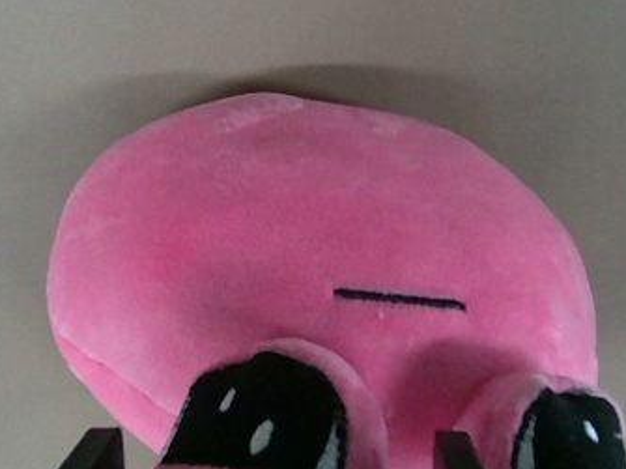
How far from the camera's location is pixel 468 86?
0.964 feet

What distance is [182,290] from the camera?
19.3 cm

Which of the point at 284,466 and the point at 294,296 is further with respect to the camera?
the point at 294,296

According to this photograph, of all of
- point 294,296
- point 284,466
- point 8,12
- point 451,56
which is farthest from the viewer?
point 451,56

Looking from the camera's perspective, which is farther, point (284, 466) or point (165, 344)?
point (165, 344)

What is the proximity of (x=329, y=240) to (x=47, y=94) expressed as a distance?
149 millimetres

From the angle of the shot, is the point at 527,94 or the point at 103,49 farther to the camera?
the point at 527,94

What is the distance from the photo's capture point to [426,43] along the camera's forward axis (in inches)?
11.17

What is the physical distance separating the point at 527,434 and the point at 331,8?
0.178 m

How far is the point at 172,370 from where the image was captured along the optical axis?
190 millimetres

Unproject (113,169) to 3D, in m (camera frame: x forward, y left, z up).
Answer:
(0.225, 0.062, 0.020)

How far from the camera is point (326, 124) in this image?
0.753 ft

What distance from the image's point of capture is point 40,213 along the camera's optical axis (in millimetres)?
308

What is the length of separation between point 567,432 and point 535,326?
3.8 cm

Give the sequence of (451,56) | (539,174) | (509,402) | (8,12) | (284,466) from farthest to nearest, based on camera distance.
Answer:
1. (539,174)
2. (451,56)
3. (8,12)
4. (509,402)
5. (284,466)

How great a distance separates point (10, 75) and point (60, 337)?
0.117 metres

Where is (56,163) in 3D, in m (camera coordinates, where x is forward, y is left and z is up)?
(0.297, 0.105, 0.029)

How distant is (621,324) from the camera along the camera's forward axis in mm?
361

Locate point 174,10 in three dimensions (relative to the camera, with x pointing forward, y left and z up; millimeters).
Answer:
(270, 52, 84)

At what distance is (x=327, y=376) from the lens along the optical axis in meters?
0.162

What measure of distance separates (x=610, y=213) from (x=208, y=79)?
0.190 m

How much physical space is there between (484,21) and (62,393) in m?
0.260

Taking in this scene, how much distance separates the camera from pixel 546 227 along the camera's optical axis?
22.4 cm
